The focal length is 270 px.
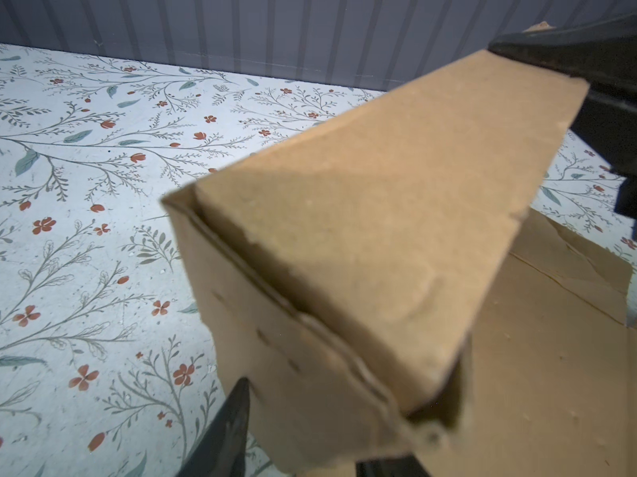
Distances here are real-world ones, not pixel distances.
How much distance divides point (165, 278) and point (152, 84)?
1.036ft

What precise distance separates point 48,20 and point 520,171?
2.142 ft

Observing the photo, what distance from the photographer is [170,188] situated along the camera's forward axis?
0.259m

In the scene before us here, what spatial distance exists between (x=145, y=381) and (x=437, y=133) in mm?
195

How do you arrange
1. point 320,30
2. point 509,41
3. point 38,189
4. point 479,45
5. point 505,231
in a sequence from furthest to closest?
point 479,45
point 320,30
point 38,189
point 509,41
point 505,231

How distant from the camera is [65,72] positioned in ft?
1.147

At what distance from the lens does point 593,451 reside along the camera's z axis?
181 millimetres

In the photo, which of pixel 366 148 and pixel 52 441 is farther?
pixel 52 441

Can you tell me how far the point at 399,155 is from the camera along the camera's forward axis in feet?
0.215

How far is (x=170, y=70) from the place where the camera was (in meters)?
0.404

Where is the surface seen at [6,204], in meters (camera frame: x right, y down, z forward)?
(-0.269, -0.028, 0.211)

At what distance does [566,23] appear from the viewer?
495 millimetres

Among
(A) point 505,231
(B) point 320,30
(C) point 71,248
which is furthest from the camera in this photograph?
(B) point 320,30

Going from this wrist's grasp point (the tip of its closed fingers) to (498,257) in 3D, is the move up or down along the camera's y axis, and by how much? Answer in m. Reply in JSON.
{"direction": "up", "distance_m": 0.048}

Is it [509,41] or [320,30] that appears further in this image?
[320,30]

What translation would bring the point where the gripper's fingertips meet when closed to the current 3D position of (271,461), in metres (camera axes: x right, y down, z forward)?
(-0.019, 0.065, 0.054)

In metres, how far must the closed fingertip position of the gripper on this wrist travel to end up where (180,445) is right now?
0.103

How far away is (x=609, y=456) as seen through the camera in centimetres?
18.1

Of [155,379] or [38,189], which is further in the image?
[38,189]

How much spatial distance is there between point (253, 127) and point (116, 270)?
0.764 feet

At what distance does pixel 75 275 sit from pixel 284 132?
0.268 meters

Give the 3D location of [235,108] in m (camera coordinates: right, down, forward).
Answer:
(-0.119, -0.172, 0.371)

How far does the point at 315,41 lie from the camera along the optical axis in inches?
18.32

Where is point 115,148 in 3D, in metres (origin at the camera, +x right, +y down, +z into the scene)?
(-0.223, -0.093, 0.278)

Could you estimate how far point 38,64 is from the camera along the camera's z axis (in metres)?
0.348

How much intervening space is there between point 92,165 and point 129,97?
0.458 feet

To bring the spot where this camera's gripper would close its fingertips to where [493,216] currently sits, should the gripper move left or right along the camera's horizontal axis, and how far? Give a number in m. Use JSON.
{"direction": "right", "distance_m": 0.043}
